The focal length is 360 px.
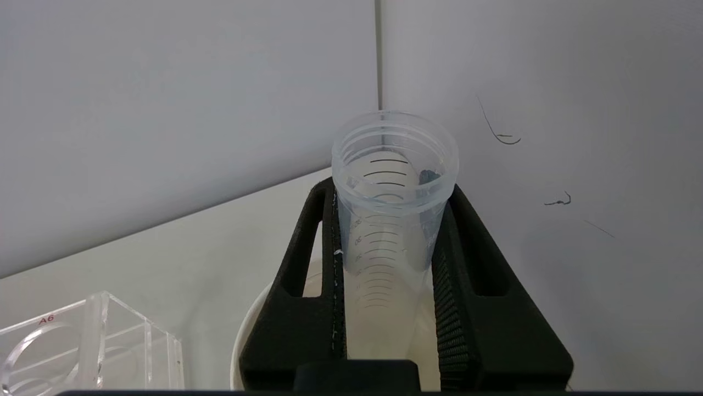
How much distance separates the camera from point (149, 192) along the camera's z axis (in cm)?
27.3

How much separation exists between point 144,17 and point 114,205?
0.474 ft

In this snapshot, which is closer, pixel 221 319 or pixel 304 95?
pixel 221 319

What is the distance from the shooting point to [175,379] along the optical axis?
0.200 meters

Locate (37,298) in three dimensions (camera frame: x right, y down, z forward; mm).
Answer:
(-218, 66, 245)

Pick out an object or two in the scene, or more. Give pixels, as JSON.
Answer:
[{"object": "empty clear tube", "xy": [391, 220]}]

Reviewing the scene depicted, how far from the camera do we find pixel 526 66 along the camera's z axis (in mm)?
134

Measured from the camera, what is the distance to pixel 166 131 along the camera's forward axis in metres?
0.243

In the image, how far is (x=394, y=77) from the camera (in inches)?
10.19

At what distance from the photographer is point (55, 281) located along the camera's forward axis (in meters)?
0.252

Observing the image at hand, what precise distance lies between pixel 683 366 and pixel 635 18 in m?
0.111

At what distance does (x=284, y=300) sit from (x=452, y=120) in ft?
0.512

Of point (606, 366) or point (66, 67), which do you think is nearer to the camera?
point (606, 366)

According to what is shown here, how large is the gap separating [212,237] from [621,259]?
0.244 m

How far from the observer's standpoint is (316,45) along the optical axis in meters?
0.241

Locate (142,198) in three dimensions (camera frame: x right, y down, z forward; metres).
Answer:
(-0.163, -0.003, 0.273)

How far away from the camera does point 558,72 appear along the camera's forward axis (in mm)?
121

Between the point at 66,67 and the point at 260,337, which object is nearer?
the point at 260,337
